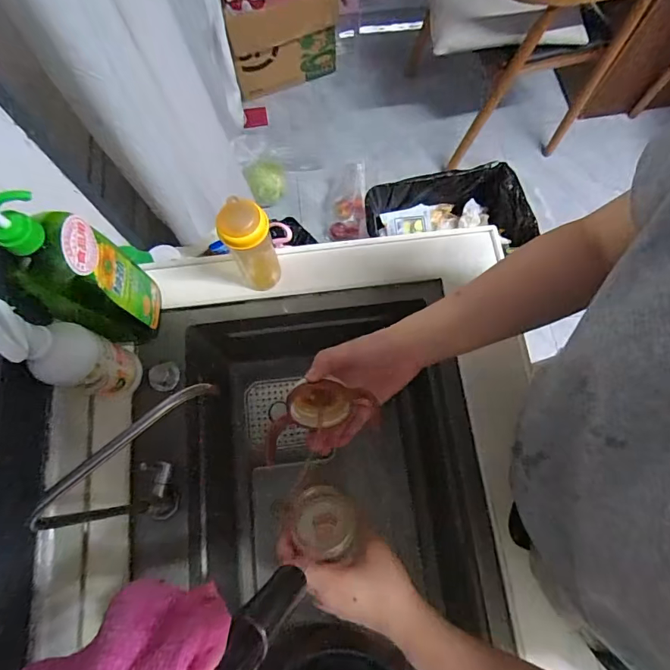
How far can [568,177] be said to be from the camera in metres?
1.56

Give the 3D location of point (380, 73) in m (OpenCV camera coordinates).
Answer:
(0.172, -0.996, 1.629)

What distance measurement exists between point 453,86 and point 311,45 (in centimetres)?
56.5

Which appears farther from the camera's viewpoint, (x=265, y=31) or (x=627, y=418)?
(x=265, y=31)

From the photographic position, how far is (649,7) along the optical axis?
3.946 ft

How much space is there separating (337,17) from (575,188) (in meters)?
1.04

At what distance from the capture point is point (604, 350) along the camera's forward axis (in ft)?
0.90

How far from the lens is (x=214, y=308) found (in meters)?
0.62

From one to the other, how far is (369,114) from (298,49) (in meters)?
0.34

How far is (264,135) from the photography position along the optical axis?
1595 mm

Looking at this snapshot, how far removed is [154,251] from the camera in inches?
28.31

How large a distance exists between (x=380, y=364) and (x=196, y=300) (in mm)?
308

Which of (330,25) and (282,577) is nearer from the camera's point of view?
(282,577)

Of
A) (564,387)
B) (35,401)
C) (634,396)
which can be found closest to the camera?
(634,396)

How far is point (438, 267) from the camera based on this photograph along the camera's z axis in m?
0.63

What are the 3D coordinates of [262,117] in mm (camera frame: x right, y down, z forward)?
(-278, -837, 1652)

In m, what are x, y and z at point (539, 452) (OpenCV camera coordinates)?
(0.178, 0.102, 0.373)

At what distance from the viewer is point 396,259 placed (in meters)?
0.63

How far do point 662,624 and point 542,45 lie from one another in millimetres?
1385

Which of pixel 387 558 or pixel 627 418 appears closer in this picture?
pixel 627 418

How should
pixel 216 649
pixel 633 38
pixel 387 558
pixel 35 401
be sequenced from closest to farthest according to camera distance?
pixel 216 649 < pixel 387 558 < pixel 35 401 < pixel 633 38

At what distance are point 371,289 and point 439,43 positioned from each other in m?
0.97

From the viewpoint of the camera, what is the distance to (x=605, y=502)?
0.28m
